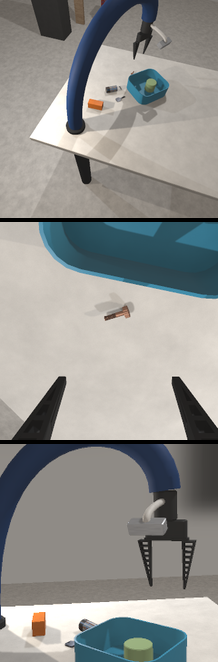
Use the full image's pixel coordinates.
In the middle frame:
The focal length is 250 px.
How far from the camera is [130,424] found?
0.401 meters

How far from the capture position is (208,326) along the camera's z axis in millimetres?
307

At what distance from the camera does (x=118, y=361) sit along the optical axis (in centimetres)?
34.2

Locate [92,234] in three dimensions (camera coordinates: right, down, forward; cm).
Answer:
(-1.8, -10.3, 25.4)

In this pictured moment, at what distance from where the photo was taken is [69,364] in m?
0.348

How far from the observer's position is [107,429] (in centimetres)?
40.8

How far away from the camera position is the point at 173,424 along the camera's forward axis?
1.300 ft

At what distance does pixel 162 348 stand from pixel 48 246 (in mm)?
199

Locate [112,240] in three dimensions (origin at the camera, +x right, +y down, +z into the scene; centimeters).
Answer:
(0.4, -9.7, 25.6)

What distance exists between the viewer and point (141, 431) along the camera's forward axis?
40.7cm

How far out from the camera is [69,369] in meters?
0.352

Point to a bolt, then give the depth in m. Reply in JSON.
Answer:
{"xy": [119, 314], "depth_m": 0.294}
